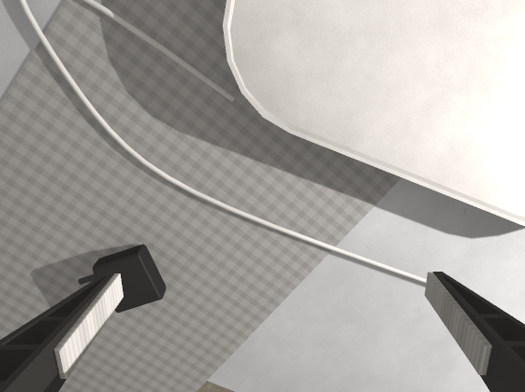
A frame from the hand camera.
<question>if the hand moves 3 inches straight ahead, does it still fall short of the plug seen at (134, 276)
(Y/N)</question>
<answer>Y</answer>
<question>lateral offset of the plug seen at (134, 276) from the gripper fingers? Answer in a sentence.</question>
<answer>Centering the tool tip on the plug seen at (134, 276) calls for a sideways translation of 3.8 inches left.</answer>
